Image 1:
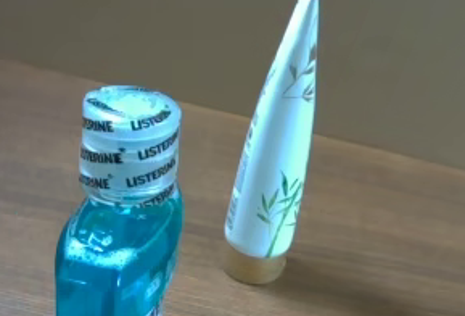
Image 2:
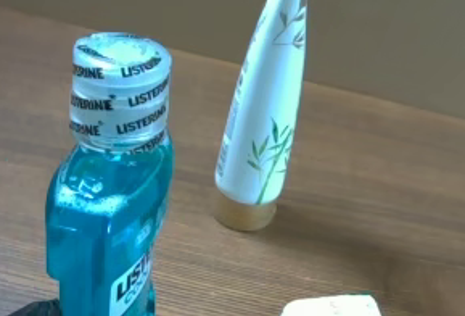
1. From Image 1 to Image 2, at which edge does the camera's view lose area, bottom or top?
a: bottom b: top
b: top
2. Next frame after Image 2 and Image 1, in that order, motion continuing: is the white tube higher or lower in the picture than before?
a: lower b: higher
a: lower
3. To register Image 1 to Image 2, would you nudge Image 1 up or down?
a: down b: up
b: up
